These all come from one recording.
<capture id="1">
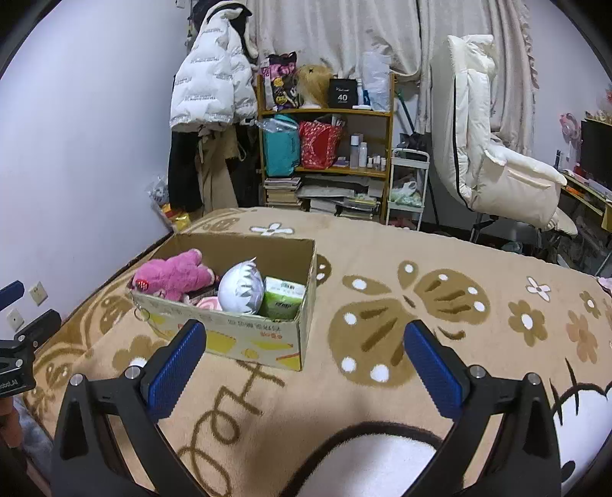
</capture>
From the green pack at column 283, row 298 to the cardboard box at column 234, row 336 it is 7.5 centimetres.
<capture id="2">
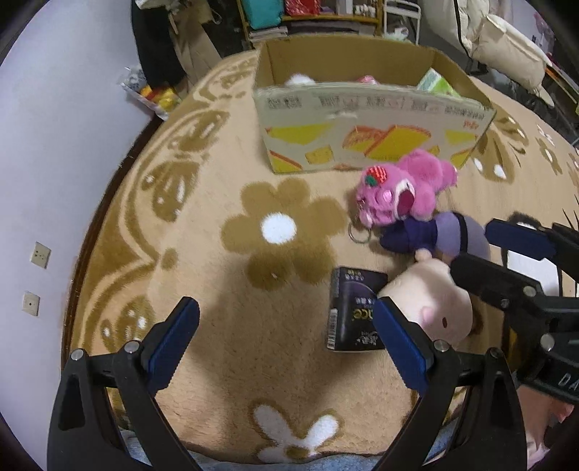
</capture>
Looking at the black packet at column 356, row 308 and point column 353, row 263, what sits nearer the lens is the black packet at column 356, row 308.
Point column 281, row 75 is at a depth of 24.4 centimetres.
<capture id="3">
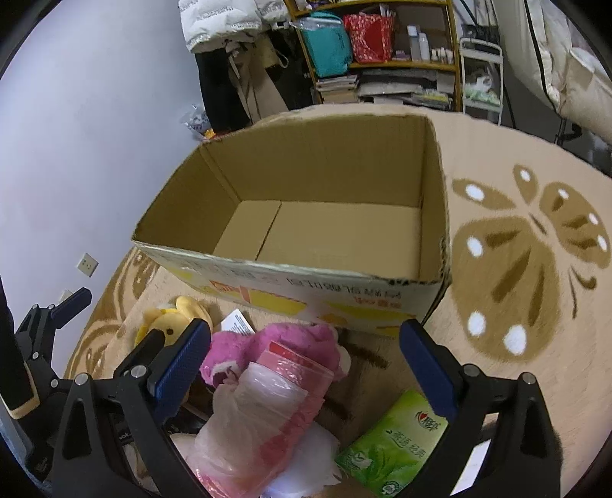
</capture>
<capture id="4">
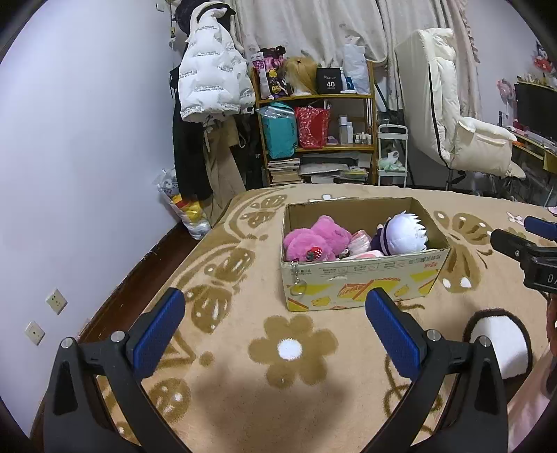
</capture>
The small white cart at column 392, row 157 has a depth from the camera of 112.9 centimetres.
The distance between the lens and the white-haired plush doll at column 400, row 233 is 24.6 centimetres.
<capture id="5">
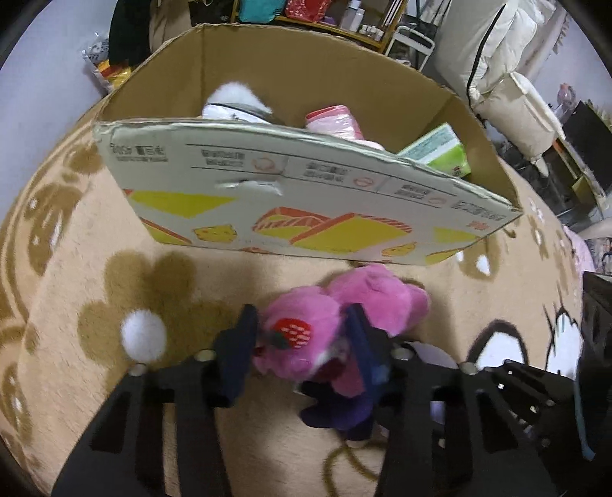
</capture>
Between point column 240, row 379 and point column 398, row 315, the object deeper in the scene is point column 398, row 315.
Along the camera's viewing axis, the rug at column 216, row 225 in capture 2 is 21.8 centimetres out.
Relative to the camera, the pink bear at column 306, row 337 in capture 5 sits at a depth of 9.9 centimetres.
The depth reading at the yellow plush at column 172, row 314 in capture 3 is 18.5 centimetres.
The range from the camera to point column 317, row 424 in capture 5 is 11.4 centimetres.
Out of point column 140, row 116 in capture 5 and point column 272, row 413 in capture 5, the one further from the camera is point column 272, row 413 in capture 5.
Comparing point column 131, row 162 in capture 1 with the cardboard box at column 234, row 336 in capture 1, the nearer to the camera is the cardboard box at column 234, row 336 in capture 1.
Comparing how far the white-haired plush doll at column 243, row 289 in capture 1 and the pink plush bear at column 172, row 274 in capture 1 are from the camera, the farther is the pink plush bear.
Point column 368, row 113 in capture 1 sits 97.3 centimetres from the camera.
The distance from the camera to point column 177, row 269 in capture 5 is 14.4 centimetres.
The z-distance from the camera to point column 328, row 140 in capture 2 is 19.2 centimetres.
